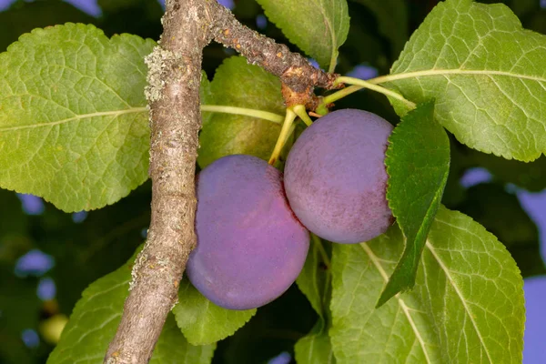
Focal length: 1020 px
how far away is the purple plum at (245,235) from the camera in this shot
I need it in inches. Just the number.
11.3
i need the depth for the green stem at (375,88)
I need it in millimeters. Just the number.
311
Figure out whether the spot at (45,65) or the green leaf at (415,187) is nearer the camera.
green leaf at (415,187)
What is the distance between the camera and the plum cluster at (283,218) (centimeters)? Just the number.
29.2
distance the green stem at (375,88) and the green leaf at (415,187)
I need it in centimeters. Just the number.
5.0
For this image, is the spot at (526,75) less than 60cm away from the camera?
yes
